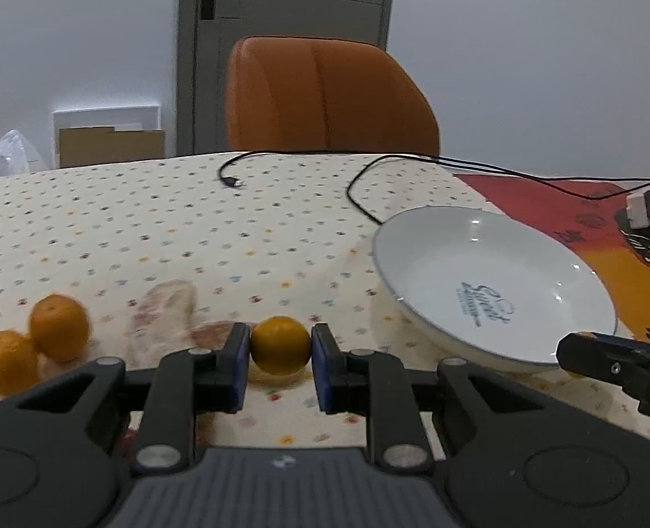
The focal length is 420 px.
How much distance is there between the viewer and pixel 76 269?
0.29 meters

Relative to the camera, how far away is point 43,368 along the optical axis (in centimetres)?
21.1

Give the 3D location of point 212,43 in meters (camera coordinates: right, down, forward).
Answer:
(-0.422, -0.851, 1.431)

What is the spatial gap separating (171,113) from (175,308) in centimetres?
151.6

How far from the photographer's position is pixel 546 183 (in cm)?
60.5

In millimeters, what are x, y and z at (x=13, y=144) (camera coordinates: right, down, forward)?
(-1139, -429, 1195)

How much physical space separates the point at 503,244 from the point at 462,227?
44mm

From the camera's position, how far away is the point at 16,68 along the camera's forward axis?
1.18 m

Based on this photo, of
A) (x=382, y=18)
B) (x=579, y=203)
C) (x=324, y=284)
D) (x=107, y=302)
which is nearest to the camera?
(x=107, y=302)

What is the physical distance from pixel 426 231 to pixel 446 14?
1.26 meters

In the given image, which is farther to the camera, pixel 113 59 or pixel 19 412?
pixel 113 59

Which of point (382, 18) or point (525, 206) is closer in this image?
point (525, 206)

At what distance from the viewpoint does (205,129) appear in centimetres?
160.8

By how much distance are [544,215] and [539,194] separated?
3.00 inches

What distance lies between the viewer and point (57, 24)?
3.824 ft

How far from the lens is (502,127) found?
3.674 ft

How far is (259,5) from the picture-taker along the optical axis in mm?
1402

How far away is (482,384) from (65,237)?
0.36m

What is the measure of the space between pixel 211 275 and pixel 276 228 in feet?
0.30

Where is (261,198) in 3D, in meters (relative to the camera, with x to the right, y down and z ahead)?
(-0.067, -0.068, 0.435)

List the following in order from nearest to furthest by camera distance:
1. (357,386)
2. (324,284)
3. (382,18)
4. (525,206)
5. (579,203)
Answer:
(357,386) → (324,284) → (525,206) → (579,203) → (382,18)

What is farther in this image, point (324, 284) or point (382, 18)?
point (382, 18)

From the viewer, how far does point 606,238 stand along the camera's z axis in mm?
491
